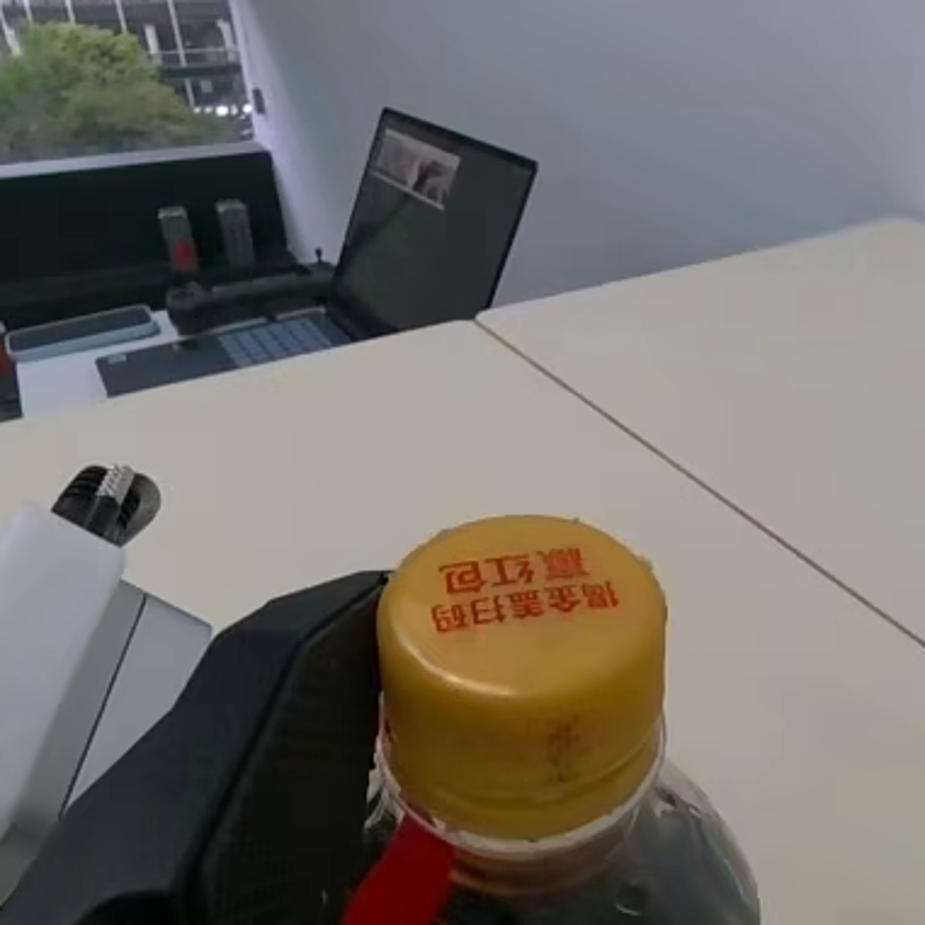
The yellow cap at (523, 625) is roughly 1.0 in across.
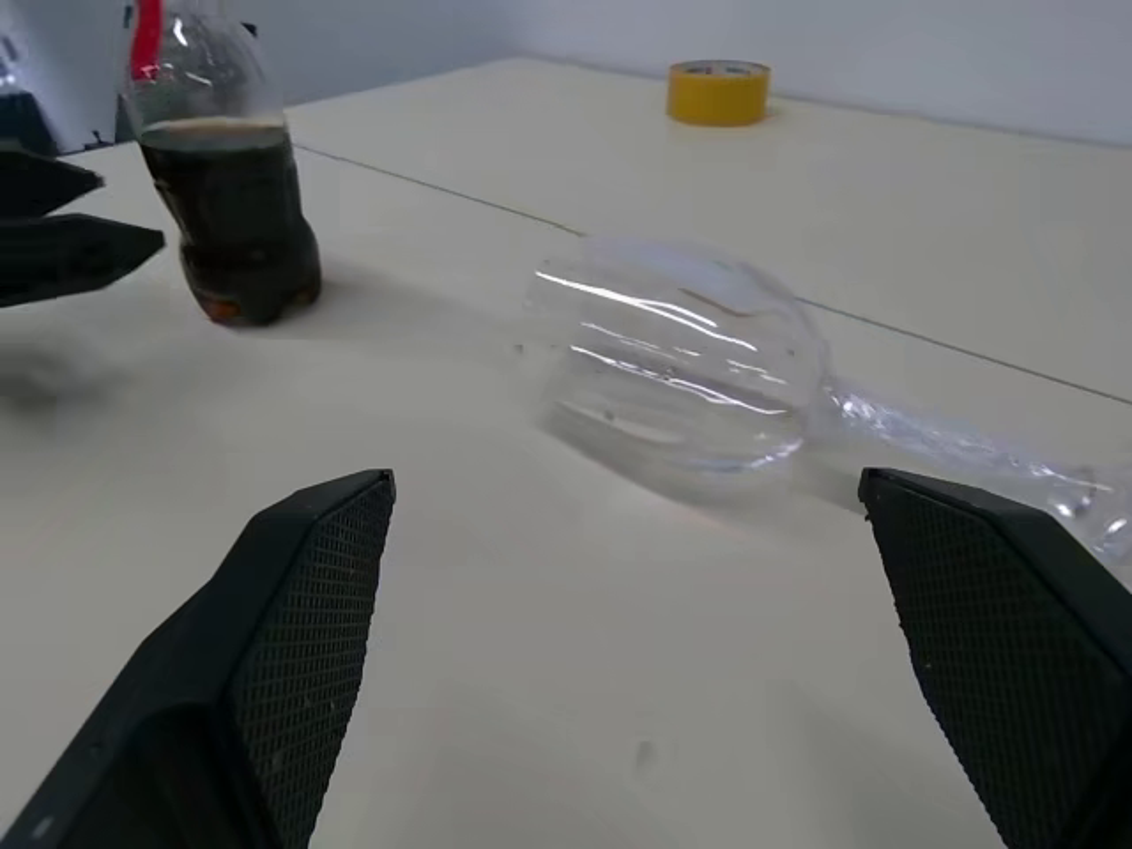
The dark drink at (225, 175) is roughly 2.0 in across.
